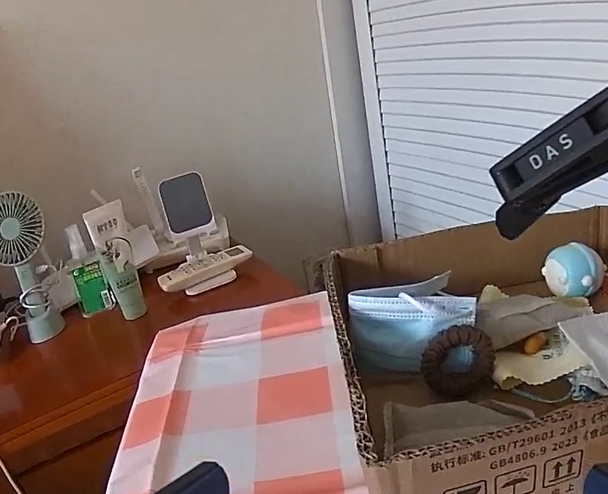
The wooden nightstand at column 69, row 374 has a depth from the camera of 61.2 centimeters.
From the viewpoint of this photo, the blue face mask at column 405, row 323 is 33.7 centimeters away.
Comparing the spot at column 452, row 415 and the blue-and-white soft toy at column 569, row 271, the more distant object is the blue-and-white soft toy at column 569, row 271.
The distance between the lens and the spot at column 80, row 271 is 72.4 centimeters.
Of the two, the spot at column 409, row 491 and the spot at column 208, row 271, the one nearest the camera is the spot at column 409, row 491.
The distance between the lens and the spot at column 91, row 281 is 72.8 centimeters.
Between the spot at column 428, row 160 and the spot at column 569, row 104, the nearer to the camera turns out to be the spot at column 569, row 104.
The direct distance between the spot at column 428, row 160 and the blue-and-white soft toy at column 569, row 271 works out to 58.1 centimeters.
